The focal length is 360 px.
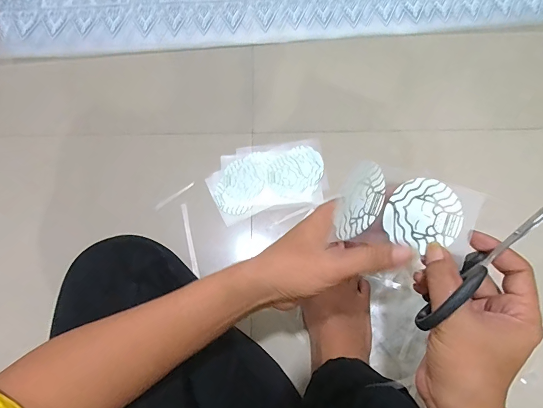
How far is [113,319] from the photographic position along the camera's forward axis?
1.093 feet

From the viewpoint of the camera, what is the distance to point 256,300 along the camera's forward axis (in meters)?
0.314

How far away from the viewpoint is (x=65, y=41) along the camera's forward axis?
65.4 centimetres

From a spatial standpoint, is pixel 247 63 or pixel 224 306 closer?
pixel 224 306

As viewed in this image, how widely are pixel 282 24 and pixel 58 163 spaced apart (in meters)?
0.462

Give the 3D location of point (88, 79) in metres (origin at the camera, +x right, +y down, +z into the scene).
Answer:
(-0.318, -0.217, 0.620)

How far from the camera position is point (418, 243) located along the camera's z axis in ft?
1.057

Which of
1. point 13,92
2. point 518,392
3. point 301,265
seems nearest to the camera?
point 301,265

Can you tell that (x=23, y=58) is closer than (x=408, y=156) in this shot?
No

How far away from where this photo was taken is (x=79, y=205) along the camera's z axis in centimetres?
59.5

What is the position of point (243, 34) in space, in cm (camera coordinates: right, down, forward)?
(-5.1, -31.2, 65.3)

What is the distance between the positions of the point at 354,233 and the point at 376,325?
277 mm

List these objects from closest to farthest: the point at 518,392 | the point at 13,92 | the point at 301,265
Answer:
the point at 301,265 → the point at 518,392 → the point at 13,92

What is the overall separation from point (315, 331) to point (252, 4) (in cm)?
58.6

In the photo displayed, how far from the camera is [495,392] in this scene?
26.5cm

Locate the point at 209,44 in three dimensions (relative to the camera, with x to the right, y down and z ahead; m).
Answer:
(-0.113, -0.290, 0.648)

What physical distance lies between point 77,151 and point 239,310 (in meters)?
0.429

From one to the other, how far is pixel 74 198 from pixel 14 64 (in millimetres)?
276

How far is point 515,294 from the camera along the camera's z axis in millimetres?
291

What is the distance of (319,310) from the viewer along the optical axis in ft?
1.609

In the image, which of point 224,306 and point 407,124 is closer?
point 224,306

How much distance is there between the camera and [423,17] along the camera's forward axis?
647mm

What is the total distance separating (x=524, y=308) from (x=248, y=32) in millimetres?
598
